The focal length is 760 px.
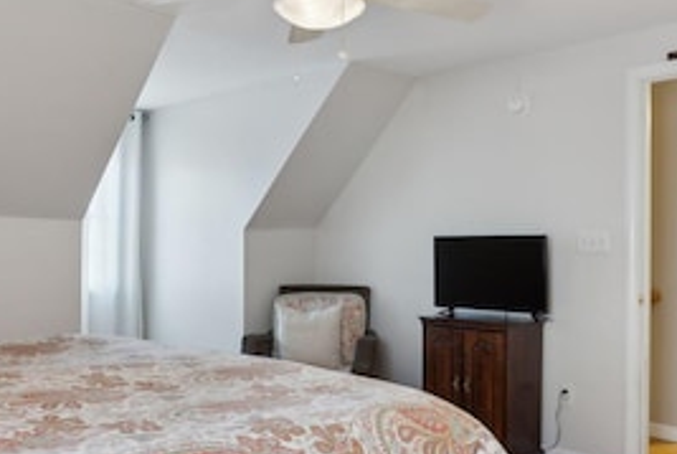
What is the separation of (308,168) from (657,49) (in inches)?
84.0

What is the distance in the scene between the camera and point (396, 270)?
5095mm

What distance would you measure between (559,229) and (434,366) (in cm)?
103

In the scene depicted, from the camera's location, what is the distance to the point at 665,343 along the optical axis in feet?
15.9

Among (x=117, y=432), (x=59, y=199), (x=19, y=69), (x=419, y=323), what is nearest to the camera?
(x=117, y=432)

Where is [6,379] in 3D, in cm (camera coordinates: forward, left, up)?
(226, 104, -47)

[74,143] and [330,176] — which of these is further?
[330,176]

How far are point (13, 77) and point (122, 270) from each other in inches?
98.1

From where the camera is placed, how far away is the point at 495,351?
411 centimetres

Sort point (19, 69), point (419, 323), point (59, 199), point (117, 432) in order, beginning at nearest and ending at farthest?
point (117, 432) → point (19, 69) → point (59, 199) → point (419, 323)

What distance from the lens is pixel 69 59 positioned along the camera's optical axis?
136 inches

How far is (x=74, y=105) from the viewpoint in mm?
3703

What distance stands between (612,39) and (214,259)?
287cm

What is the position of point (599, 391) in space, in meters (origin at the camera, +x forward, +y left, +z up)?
(4.16, -1.38, -0.89)

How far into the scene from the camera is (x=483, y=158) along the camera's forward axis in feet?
15.2

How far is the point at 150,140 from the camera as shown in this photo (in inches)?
228

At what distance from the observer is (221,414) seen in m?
1.80

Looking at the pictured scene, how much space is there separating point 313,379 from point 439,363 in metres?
2.21

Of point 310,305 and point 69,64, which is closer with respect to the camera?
point 69,64

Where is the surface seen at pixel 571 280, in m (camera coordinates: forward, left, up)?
(4.27, -1.26, -0.30)

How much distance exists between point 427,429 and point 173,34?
2740mm

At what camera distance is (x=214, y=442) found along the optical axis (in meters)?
1.57

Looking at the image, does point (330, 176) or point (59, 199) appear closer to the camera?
point (59, 199)
